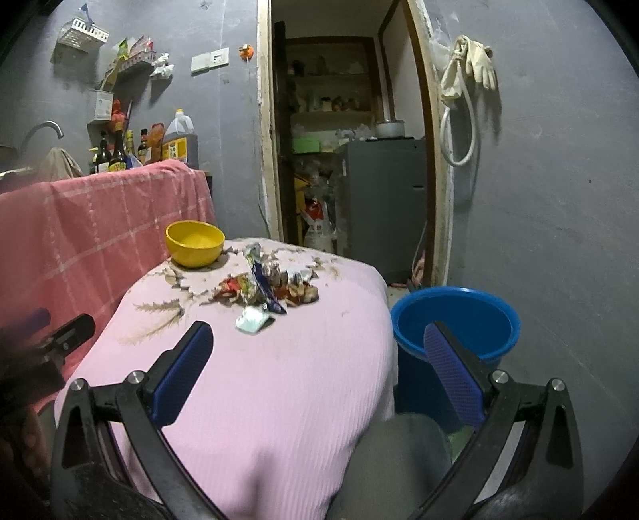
Along the viewing direction, how far away is the round blue plastic bucket near (x=455, y=324)? (Unit: centimetres)
Approximately 50.3cm.
Is the camera more than 50cm away from point (x=213, y=105)?
yes
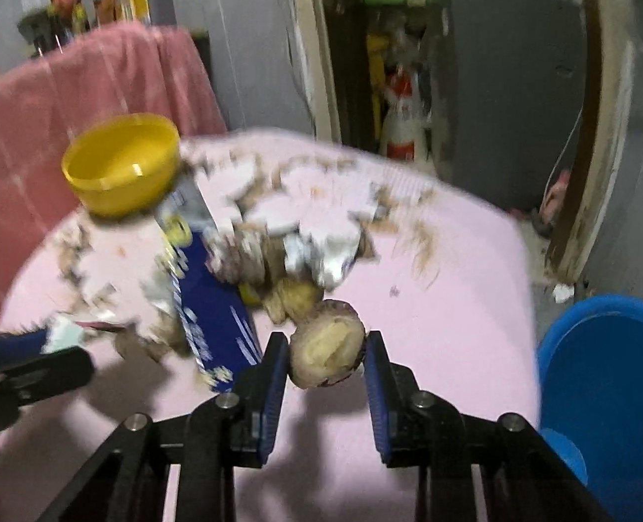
Along the viewing direction, how far away is the brown round husk near (x=326, y=351)? (Unit: centimetres)
Approximately 11.0cm.
Is the camera more than 40cm away from the long blue wrapper near (x=211, y=314)?
no
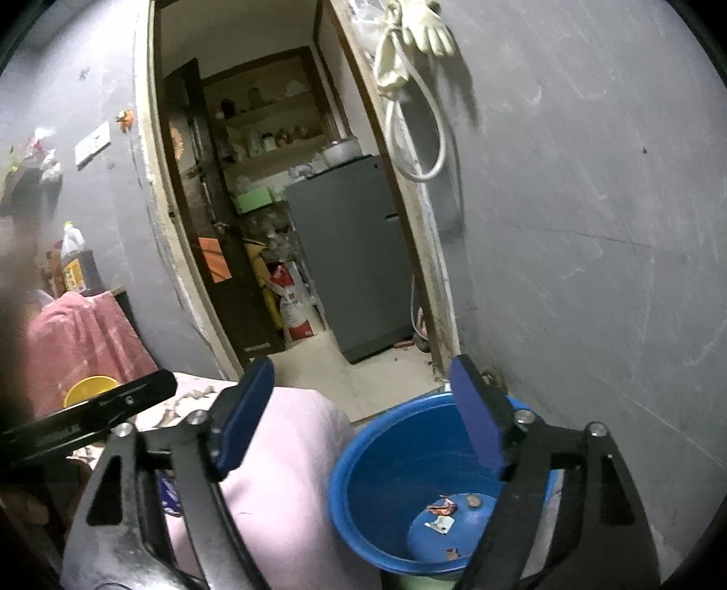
Along the viewing direction, how far away is point (x=220, y=430)? (Unit: centimetres)
Approximately 6.8cm.
Is the camera more than 50cm away from point (x=294, y=514)?
no
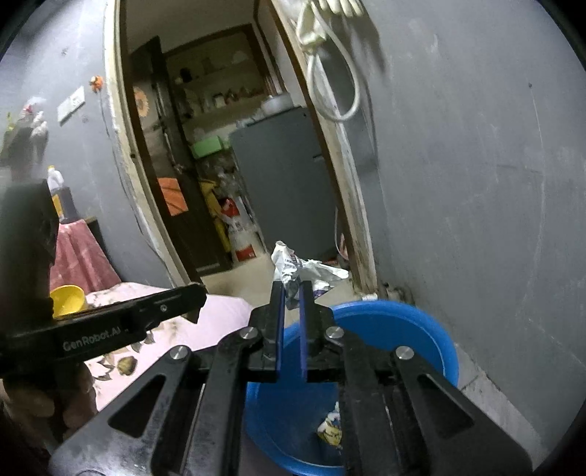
Along the viewing direction, how far away is point (x=242, y=146)? (Unit: centimetres)
Approximately 99.4cm.
Is the camera more than 40cm away from point (x=108, y=140)?
yes
